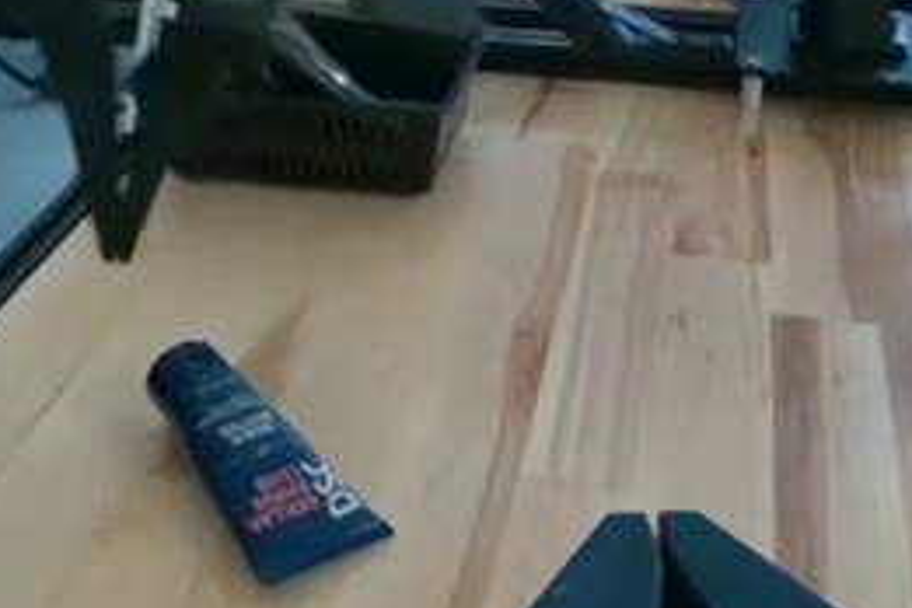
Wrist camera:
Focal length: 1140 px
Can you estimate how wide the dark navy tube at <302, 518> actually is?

Approximately 3.4 centimeters.

